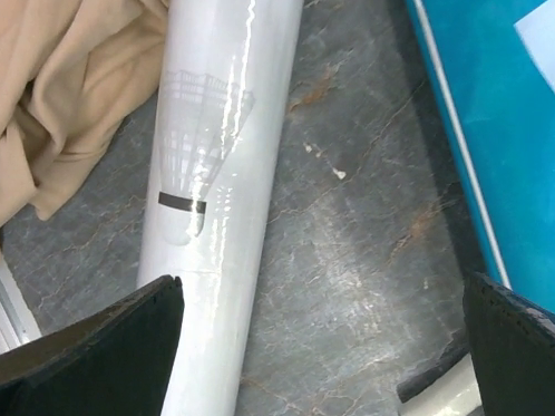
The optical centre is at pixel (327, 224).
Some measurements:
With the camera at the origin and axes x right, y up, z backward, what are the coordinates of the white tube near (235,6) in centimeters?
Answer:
(-4.2, 10.0, -22.0)
